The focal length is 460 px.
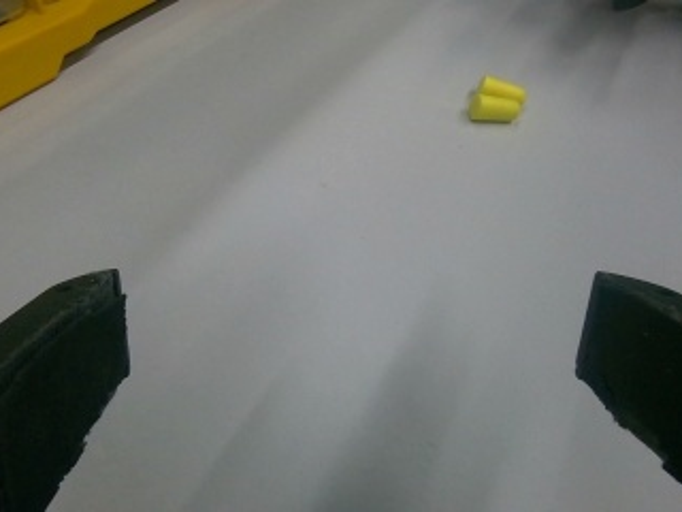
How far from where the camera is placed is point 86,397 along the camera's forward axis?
6.5 cm

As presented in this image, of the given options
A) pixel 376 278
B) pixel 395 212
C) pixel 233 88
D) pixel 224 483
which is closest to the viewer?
pixel 224 483

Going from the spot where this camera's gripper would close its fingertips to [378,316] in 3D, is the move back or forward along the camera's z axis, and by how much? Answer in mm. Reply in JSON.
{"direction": "forward", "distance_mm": 46}

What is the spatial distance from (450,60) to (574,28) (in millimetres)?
109

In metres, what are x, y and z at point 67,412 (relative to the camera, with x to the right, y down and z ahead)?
(-0.037, 0.021, 0.060)

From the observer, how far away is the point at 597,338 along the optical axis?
88mm

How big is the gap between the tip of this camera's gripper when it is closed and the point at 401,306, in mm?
54

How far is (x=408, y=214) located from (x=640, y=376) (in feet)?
0.390

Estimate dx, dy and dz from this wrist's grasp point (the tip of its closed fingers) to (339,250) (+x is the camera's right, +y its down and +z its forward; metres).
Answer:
(-0.003, -0.008, 0.061)

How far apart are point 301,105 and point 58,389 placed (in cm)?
19.1

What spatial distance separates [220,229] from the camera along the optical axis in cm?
17.2

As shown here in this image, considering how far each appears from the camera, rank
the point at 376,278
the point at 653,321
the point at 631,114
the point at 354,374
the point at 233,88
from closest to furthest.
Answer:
1. the point at 653,321
2. the point at 354,374
3. the point at 376,278
4. the point at 233,88
5. the point at 631,114

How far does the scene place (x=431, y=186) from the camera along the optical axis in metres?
0.202

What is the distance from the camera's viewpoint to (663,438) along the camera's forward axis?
0.251 ft

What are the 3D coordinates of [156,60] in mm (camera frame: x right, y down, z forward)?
(-96, -101, 232)

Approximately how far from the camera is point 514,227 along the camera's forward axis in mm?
194

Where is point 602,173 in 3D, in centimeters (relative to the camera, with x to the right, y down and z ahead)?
(12.2, -3.8, 22.3)

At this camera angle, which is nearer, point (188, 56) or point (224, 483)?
point (224, 483)

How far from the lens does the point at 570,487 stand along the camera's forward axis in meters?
0.135

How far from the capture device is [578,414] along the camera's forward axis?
14.8 cm

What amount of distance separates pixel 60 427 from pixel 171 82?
8.00 inches

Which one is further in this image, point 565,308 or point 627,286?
point 565,308

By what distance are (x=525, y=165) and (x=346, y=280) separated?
0.111m

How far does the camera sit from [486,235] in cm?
18.9

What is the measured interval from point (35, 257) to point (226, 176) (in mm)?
77

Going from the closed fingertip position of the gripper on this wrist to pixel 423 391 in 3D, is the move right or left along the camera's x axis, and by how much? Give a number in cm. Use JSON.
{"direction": "right", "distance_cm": 2.2}

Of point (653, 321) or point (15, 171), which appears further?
point (15, 171)
